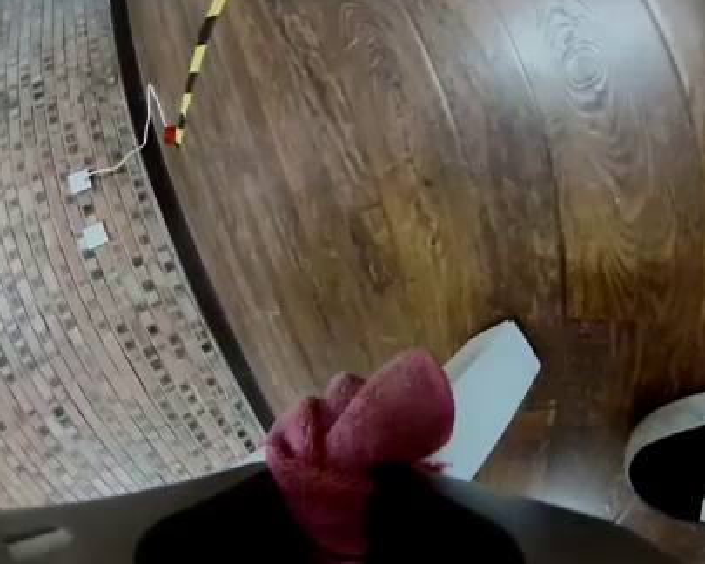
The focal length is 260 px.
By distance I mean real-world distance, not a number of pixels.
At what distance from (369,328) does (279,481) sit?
313mm

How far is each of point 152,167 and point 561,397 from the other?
1.46 m

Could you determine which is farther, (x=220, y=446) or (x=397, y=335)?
(x=220, y=446)

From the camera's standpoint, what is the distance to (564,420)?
0.19m

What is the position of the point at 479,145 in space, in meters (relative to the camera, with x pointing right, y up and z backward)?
(0.101, 0.112, -0.197)

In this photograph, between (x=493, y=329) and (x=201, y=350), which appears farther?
(x=201, y=350)

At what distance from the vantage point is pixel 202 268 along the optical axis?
42.99 inches

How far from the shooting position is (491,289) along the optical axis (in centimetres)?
22.5

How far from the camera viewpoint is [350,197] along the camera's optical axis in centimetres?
31.7

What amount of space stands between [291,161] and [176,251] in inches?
36.96

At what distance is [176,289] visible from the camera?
39.85 inches

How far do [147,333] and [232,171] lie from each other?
2.780ft

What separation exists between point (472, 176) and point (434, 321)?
15.1 cm

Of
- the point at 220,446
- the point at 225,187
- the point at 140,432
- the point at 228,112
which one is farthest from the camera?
the point at 220,446

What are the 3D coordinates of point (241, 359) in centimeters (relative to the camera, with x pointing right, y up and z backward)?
(-54.3, -36.5, -116.6)

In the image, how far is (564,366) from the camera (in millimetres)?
187

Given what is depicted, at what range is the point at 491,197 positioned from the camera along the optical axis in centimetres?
20.5

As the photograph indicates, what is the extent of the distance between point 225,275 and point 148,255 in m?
0.42

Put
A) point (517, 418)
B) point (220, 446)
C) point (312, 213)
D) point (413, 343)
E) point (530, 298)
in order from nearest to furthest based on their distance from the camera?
point (530, 298) → point (517, 418) → point (413, 343) → point (312, 213) → point (220, 446)

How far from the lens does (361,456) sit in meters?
0.07

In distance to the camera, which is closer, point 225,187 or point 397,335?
point 397,335

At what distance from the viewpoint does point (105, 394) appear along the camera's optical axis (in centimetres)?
76.0

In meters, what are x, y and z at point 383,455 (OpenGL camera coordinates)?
(0.012, -0.058, -0.077)
